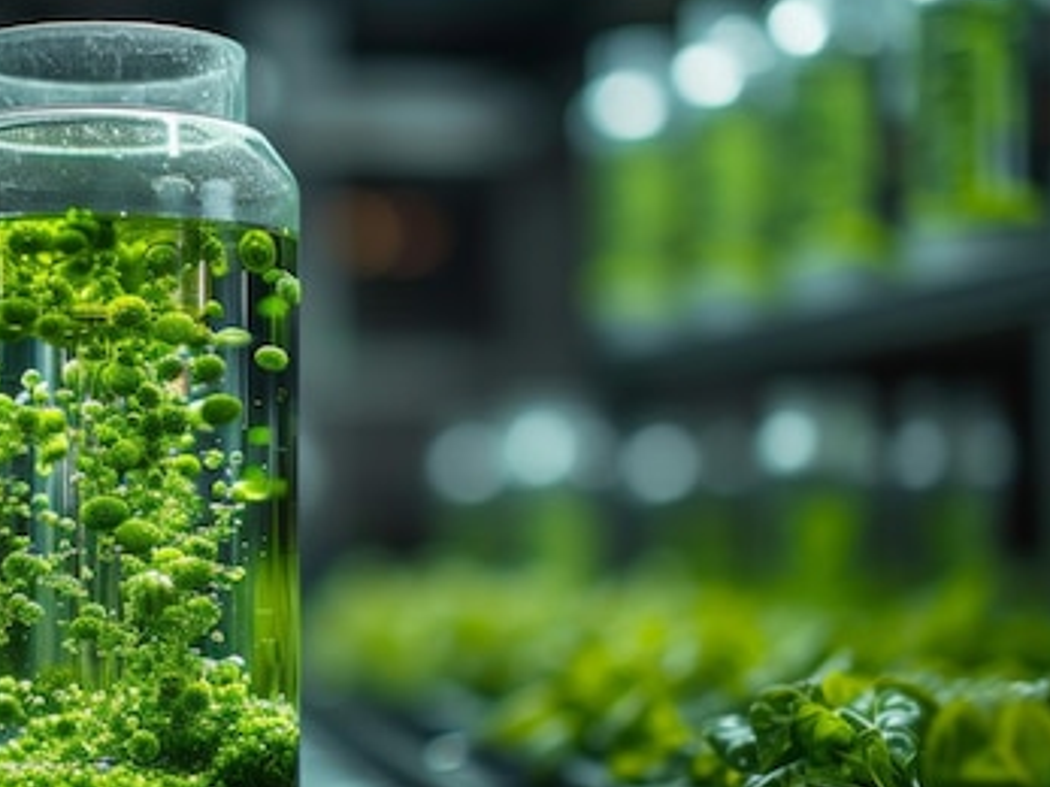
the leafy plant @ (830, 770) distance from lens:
775 millimeters.
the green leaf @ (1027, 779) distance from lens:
663 millimeters.
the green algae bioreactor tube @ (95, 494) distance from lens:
797 millimeters.
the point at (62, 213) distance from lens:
794 millimeters.
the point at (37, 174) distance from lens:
803 millimeters.
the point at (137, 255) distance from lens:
794 millimeters.
